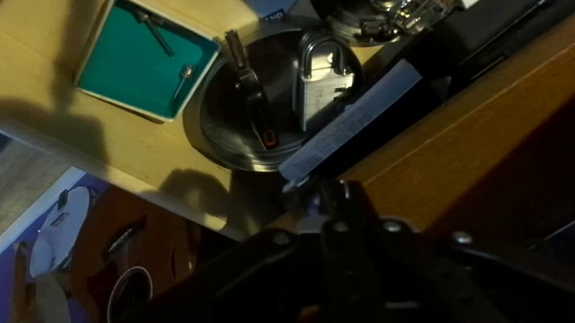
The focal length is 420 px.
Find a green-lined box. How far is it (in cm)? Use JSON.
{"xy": [141, 56], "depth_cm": 27.5}
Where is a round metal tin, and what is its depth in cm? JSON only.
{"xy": [239, 143], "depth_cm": 33.8}
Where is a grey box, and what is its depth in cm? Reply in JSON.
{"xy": [355, 119], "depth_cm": 30.3}
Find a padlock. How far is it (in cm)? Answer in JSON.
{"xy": [323, 82], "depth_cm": 31.5}
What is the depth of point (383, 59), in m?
0.322
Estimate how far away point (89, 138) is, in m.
0.252
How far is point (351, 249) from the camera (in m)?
0.112
